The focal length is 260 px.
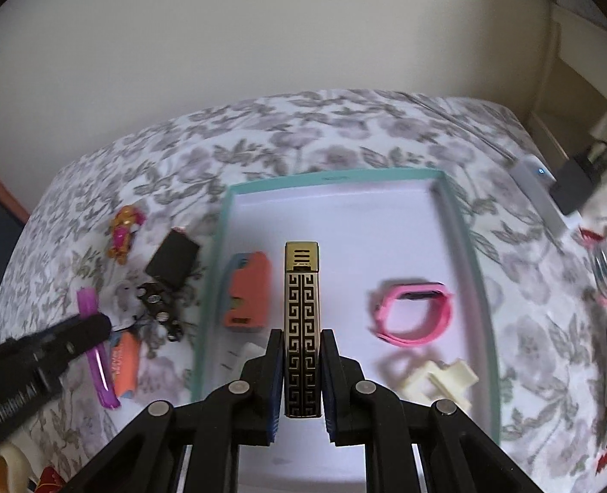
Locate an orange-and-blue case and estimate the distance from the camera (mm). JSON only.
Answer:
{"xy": [249, 293], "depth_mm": 212}

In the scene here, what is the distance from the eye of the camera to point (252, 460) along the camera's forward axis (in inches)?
6.08

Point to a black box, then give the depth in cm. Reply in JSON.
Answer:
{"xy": [174, 257], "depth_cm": 23.7}

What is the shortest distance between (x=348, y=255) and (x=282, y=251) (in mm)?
62

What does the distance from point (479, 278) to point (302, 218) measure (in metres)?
0.177

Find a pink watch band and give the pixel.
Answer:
[416,313]

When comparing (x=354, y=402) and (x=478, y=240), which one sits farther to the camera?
(x=478, y=240)

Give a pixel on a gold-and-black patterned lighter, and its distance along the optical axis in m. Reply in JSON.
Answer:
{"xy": [302, 330], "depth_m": 0.107}

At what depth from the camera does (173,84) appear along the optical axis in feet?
1.402

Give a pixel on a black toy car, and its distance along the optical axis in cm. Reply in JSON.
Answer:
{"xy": [163, 311], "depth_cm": 20.9}

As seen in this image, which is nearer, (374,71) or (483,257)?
(483,257)

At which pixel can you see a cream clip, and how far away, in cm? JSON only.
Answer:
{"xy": [440, 379], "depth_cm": 14.8}

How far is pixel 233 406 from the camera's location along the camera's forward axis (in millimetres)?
67

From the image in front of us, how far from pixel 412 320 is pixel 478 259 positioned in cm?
7.6

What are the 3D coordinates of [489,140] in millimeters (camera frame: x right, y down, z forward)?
(274, -163, 299)

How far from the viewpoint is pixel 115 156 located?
1.546ft

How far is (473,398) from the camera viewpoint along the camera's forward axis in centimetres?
15.1

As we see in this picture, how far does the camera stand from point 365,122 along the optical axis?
0.346 metres

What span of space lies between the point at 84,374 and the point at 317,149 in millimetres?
415

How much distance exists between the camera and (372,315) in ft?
0.672

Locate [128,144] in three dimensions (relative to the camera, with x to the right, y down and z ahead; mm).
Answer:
(-404, -247, 485)

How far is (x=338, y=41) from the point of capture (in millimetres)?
350

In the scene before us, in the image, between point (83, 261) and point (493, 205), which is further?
point (83, 261)
